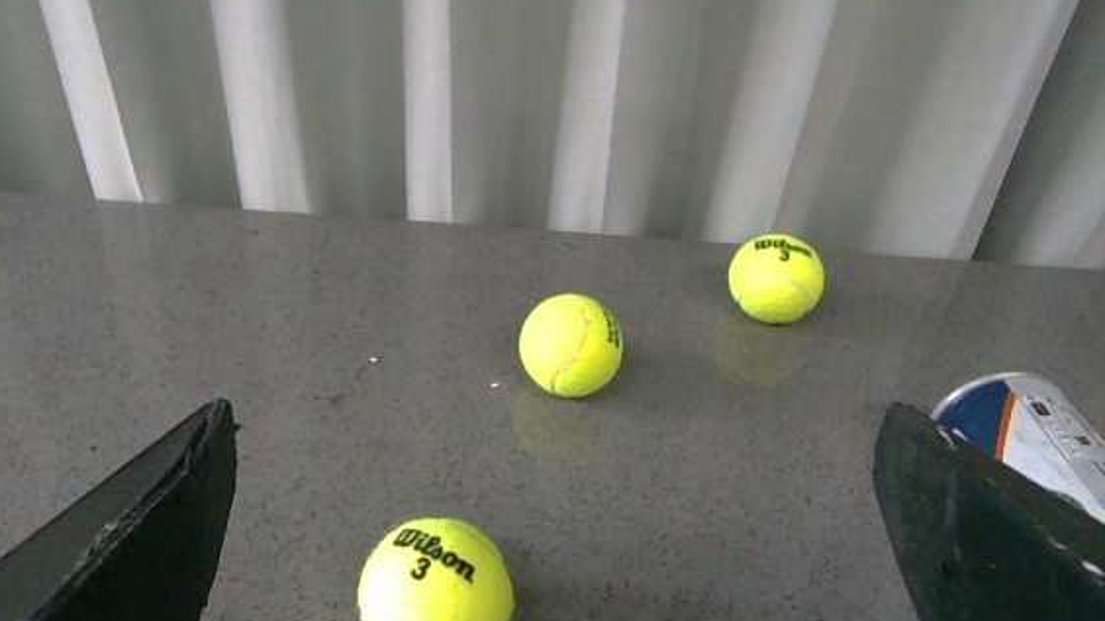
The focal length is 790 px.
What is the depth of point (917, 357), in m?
0.581
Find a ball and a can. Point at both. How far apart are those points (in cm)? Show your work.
Ball: at (435, 590), depth ≈ 32.4 cm
Can: at (1015, 416), depth ≈ 36.1 cm
Gap across the image ≈ 27.6 cm
Depth gap = 36.1 − 32.4 = 3.7 cm
Distance = √(gap across the image² + depth gap²) = √(27.6² + 3.7²) = 27.8 cm
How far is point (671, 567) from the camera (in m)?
0.406
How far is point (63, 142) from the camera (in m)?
0.725
